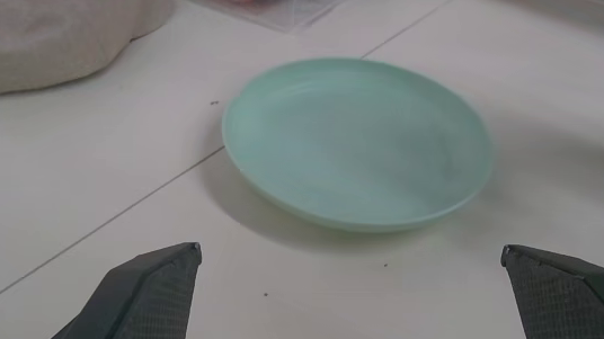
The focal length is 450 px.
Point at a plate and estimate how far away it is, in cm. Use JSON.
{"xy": [356, 139], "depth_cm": 33.8}
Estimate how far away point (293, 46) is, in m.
0.445
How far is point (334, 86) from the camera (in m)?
0.382
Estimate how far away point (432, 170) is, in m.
0.317
